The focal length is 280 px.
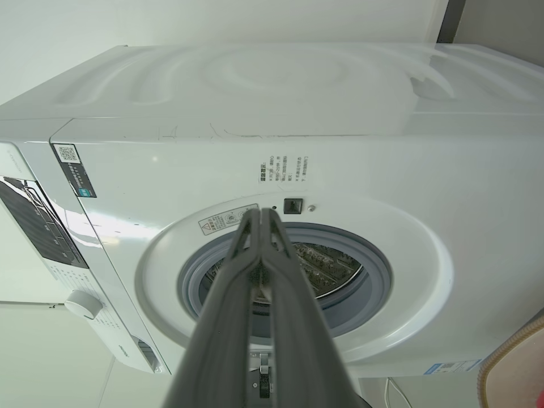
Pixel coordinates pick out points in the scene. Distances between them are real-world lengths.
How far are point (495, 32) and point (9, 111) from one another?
91.4cm

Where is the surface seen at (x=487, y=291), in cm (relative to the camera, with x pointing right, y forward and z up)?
(33.5, 44.5, -13.6)

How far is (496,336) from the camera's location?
0.552m

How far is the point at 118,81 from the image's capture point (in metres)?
0.391

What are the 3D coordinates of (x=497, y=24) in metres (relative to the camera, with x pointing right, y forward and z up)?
(0.502, 0.619, 0.401)

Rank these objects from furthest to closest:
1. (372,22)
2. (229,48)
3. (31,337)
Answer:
(31,337), (372,22), (229,48)

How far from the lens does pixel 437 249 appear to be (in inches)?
15.32

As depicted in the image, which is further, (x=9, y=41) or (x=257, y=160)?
(x=9, y=41)

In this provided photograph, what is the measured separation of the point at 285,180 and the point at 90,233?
0.830 feet

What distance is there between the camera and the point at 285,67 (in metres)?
0.481

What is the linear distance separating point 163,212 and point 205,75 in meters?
0.243

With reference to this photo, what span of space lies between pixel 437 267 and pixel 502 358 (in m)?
0.193

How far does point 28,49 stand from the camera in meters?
0.686

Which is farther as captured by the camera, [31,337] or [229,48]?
[31,337]

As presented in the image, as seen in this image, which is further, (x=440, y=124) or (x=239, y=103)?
(x=239, y=103)

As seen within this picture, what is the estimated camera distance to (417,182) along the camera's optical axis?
0.303 meters

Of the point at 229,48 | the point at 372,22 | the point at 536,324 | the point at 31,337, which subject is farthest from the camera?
the point at 31,337

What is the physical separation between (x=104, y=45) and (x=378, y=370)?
1.044 m

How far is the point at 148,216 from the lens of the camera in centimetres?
31.9

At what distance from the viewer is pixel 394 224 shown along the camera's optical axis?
36.8 cm

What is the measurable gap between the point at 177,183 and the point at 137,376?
134.9cm

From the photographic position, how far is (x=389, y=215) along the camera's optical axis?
35.3 cm

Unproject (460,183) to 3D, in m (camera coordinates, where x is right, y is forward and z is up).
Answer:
(0.202, 0.307, 0.022)
